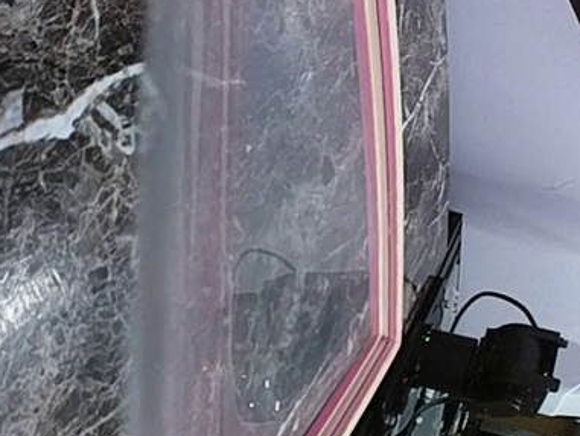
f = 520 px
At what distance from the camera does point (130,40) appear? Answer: roughly 14.7 centimetres
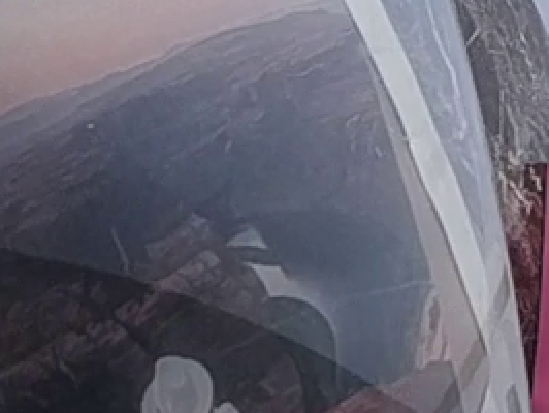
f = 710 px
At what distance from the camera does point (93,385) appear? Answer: roughly 14.9 centimetres
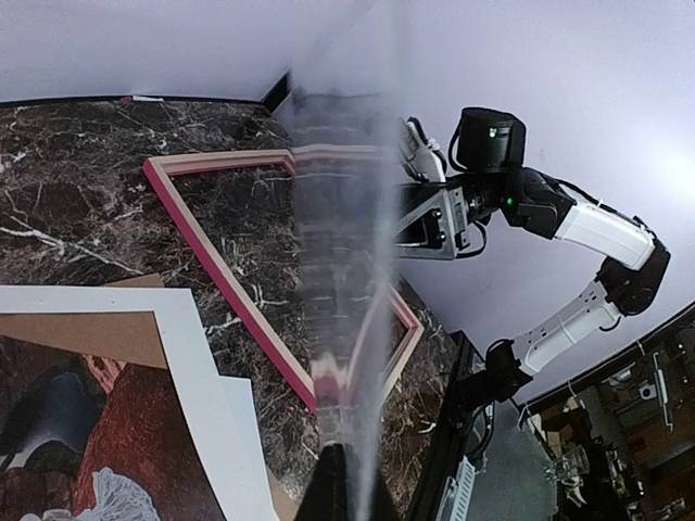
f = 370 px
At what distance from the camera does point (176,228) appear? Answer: roughly 41.7 centimetres
